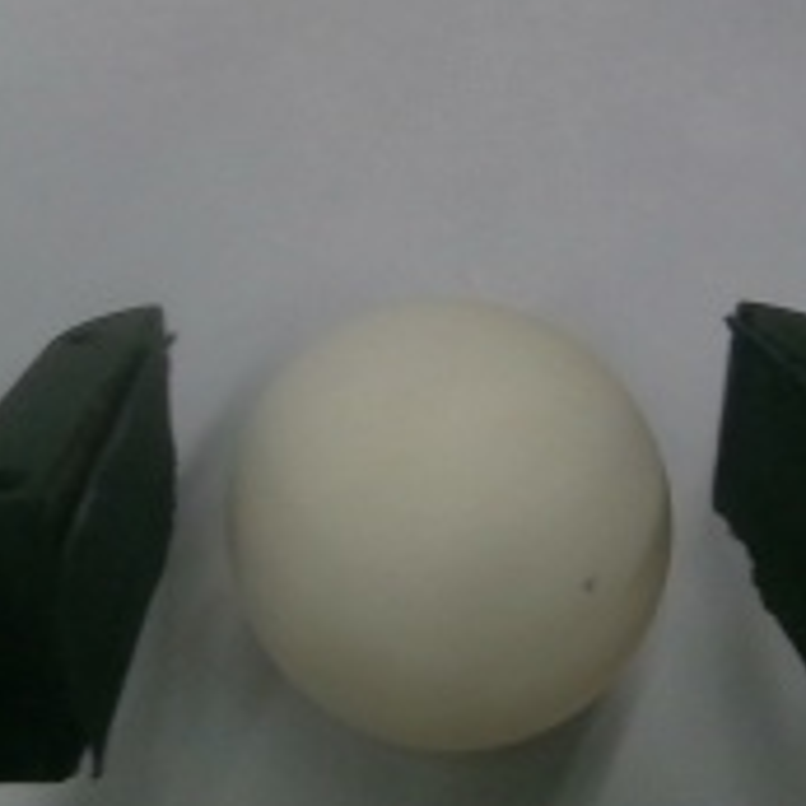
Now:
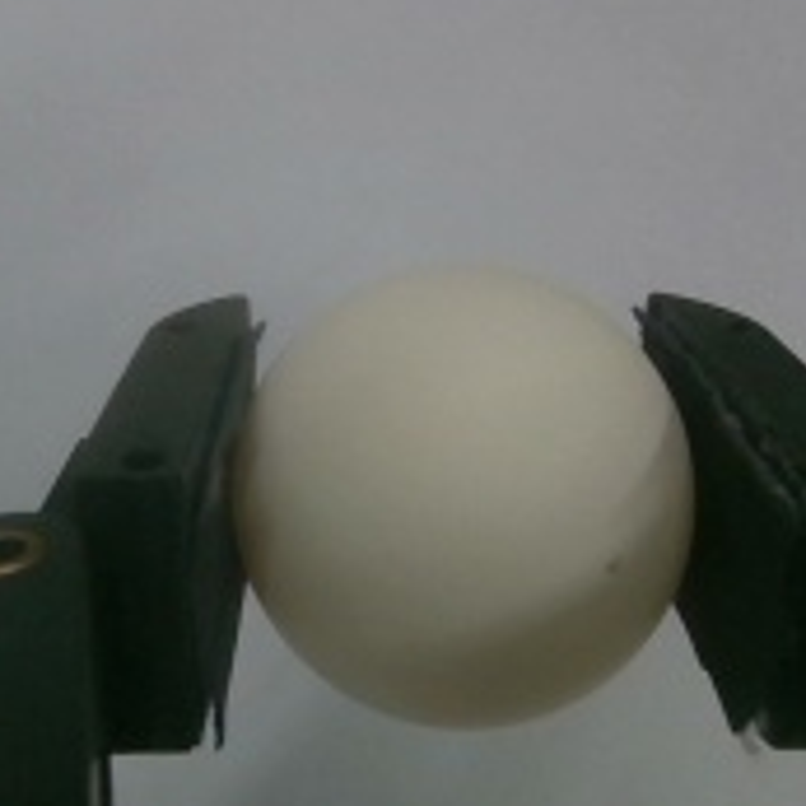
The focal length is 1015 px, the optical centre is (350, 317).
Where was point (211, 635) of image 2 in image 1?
on the gripper
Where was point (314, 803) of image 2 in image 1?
out of view
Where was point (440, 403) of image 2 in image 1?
moved
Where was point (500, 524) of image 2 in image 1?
moved
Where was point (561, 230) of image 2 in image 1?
hidden
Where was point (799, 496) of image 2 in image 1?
on the gripper
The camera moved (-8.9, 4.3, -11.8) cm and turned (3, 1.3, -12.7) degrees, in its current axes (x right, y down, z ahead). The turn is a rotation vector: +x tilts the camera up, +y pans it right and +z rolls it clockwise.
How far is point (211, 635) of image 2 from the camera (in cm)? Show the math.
In image 1: it moves with the camera, so can't triangulate
Estimated depth ≈ 7.9 cm
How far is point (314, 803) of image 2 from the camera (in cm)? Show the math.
In image 1: out of view, so can't triangulate
Estimated depth ≈ 14.7 cm
